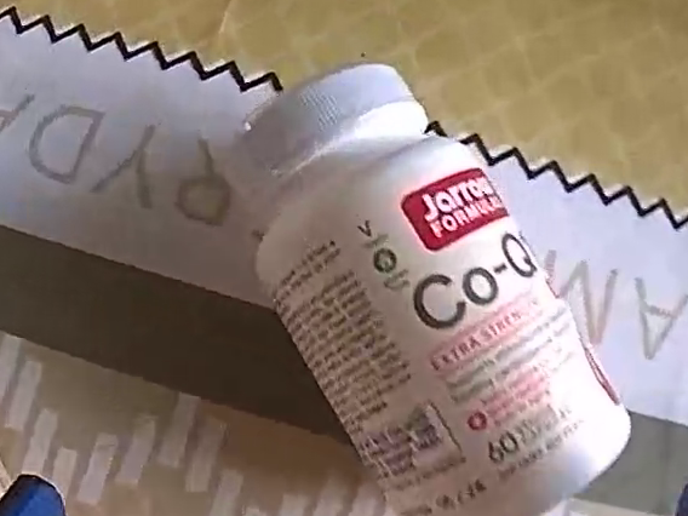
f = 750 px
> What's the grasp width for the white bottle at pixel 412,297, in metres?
0.043 metres
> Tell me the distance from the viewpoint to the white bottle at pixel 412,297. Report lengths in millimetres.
117 millimetres
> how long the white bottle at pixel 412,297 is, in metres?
0.082 metres
